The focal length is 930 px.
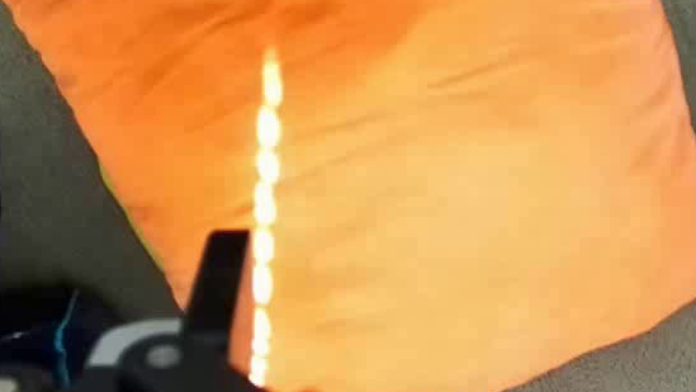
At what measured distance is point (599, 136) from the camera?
567 mm

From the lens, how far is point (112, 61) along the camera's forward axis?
0.546 m

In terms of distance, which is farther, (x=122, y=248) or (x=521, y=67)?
(x=122, y=248)

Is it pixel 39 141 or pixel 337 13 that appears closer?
pixel 337 13

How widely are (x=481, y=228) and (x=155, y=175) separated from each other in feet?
0.670

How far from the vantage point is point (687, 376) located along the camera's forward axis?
0.687m

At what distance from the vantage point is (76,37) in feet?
1.806

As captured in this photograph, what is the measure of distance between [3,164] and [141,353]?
664 millimetres

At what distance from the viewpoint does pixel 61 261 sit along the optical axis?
0.774m

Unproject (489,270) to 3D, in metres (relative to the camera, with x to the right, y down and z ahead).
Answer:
(0.091, 0.048, 0.605)

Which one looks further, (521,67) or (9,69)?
(9,69)

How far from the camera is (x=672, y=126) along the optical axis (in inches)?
23.18

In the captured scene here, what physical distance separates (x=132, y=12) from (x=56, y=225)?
0.282m

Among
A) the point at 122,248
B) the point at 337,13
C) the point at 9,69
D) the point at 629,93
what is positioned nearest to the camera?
the point at 337,13

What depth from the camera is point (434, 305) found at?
61.1cm

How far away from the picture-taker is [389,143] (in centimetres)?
54.4

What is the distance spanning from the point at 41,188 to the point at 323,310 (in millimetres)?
284

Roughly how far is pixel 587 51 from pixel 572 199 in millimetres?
97

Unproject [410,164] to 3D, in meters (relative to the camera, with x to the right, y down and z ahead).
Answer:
(0.037, -0.019, 0.552)

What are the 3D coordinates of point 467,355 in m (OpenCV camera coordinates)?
(0.081, 0.108, 0.641)

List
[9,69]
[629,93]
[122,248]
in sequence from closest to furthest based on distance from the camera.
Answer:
[629,93] < [9,69] < [122,248]

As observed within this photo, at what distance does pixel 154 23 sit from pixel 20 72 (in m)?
0.215

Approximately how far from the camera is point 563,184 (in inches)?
22.74
